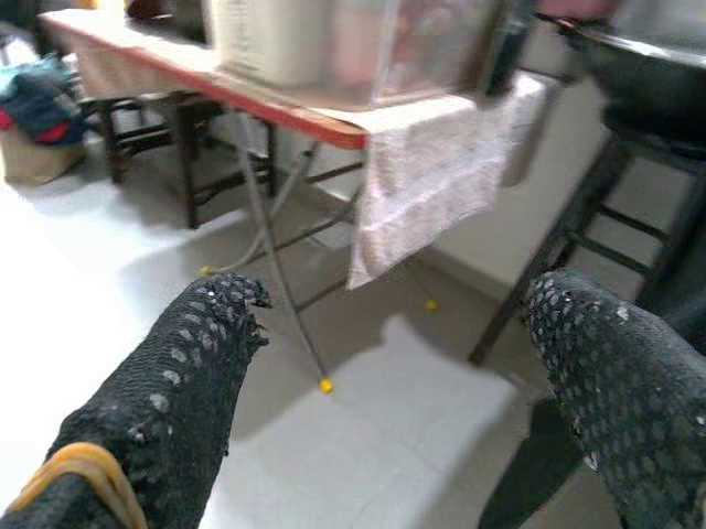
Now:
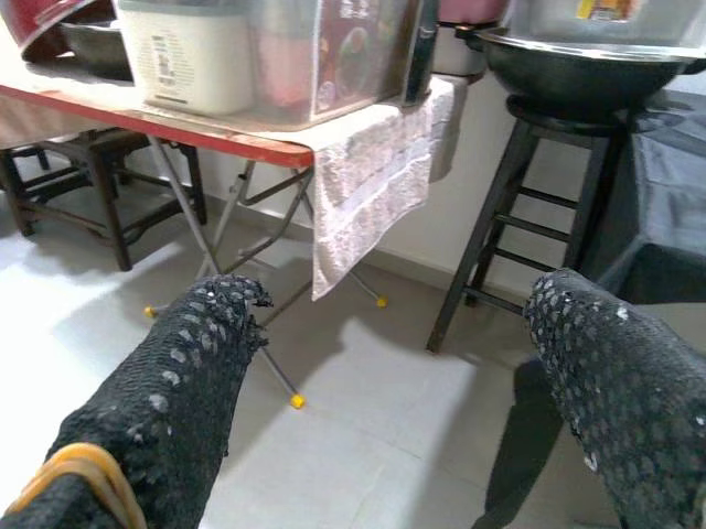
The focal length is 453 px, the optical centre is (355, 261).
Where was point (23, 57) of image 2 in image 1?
[127, 13]
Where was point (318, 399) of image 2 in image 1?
[347, 388]
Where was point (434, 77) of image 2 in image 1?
[522, 74]
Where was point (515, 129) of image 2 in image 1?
[607, 142]
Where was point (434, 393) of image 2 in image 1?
[467, 407]
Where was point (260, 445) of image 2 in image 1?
[283, 421]
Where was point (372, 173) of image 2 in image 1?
[434, 168]
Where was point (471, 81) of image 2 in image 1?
[565, 83]
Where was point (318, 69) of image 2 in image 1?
[390, 49]
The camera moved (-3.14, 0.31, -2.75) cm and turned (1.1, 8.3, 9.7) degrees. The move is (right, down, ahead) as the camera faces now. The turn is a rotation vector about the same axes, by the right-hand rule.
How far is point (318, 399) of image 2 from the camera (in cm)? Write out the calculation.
In image 1: (347, 388)
Lens distortion: small
With the camera's turn undone = (347, 388) rotated by (-1.1, -8.3, -9.7) degrees = (304, 404)
Disparity in x = 304 - 318 = -14 px
Pixels from centre = 304 - 355 = -51 px
Depth = (focal length * move right - pixels from centre * move ahead) / disparity = (453 * (-3.14) - (-51) * (-2.75)) / (-14) = (-1422.42 - 140.25) / (-14) = -1562.67 / (-14) = 111.6 cm
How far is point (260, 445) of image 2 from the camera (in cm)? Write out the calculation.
In image 1: (283, 421)
Lens distortion: small
With the camera's turn undone = (283, 421) rotated by (-1.1, -8.3, -9.7) degrees = (243, 452)
Disparity in x = 243 - 260 = -17 px
Pixels from centre = 243 - 355 = -112 px
Depth = (focal length * move right - pixels from centre * move ahead) / disparity = (453 * (-3.14) - (-112) * (-2.75)) / (-17) = (-1422.42 - 308) / (-17) = -1730.42 / (-17) = 101.8 cm
